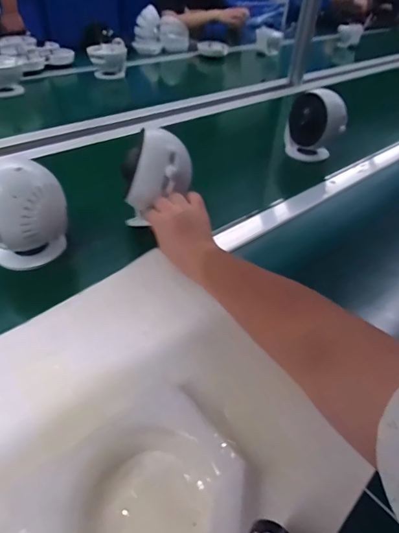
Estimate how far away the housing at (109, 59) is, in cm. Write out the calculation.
Edge pixels: (115, 37), (115, 79)
Real span ≈ 12.9 cm
Apparent span = 79 - 37 = 42 px
Focal length ≈ 360 px
Distance from the camera = focal length * real span / apparent span = 360 * 12.9 / 42 = 110.6 cm
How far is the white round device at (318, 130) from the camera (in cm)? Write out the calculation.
Edge pixels: (316, 88), (316, 162)
Real span ≈ 15.6 cm
Apparent span = 162 - 88 = 74 px
Distance from the camera = focal length * real span / apparent span = 360 * 15.6 / 74 = 75.9 cm
